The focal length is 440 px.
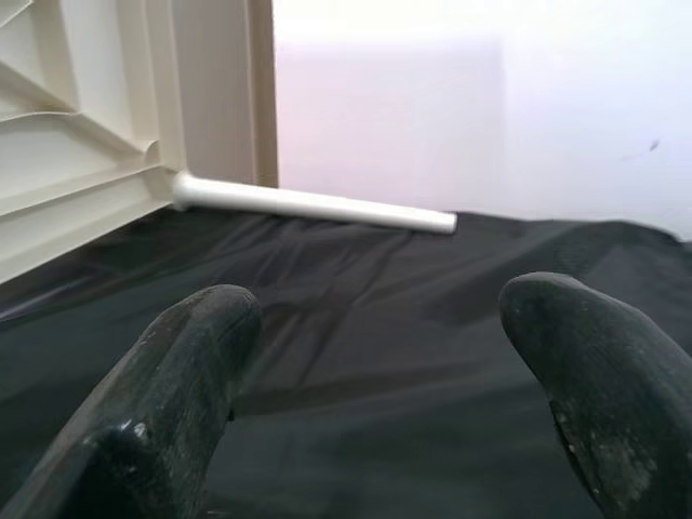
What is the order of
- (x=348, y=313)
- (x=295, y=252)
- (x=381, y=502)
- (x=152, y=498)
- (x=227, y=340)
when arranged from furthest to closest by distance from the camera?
(x=295, y=252) > (x=348, y=313) > (x=381, y=502) > (x=227, y=340) > (x=152, y=498)

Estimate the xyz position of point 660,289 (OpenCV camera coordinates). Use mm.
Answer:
(295, 31, 406)

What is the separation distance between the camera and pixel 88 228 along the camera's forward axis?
447 mm

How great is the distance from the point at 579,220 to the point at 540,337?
58.1 centimetres

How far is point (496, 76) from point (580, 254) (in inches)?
10.43

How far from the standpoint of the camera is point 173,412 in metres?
0.062

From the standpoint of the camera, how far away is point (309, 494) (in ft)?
0.676

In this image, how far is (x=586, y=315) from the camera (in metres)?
0.074

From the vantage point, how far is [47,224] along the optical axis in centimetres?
39.5

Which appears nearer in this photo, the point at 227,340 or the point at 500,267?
the point at 227,340

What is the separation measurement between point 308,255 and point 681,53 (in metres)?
0.500

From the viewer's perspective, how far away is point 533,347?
0.085m

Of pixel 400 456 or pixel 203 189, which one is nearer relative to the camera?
pixel 400 456

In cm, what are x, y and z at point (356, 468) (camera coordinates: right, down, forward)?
(0.6, 10.7, 22.0)

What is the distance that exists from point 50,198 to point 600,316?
0.452 meters

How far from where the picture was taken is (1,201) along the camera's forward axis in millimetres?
354

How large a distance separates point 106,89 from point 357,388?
41.7 cm

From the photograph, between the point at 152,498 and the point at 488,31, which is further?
the point at 488,31

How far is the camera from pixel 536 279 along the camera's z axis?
0.092 meters

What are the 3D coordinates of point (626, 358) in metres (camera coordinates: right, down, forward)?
(0.042, 0.015, 0.065)

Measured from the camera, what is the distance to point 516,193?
605 mm

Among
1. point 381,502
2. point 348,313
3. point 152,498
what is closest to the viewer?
point 152,498

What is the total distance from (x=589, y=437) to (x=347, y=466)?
0.565ft
